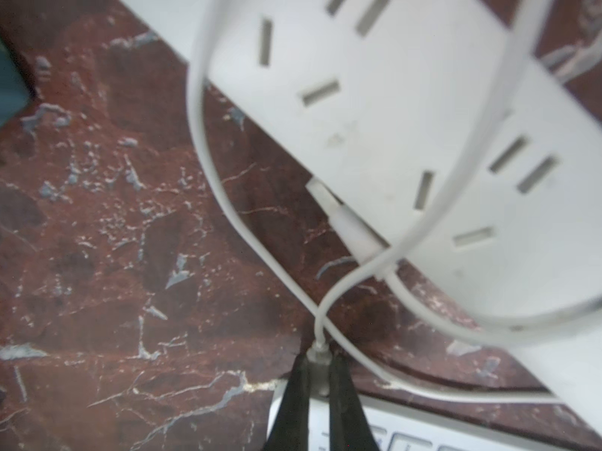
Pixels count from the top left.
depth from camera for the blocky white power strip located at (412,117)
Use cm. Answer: Around 4.7 centimeters
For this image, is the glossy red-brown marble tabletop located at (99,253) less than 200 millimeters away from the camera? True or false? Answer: True
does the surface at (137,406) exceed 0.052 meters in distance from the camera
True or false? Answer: True
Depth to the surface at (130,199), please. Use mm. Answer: Around 94 millimeters
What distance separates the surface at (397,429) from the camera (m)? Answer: Around 0.096 meters
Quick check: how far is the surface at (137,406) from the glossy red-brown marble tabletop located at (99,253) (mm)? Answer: Around 72 millimeters
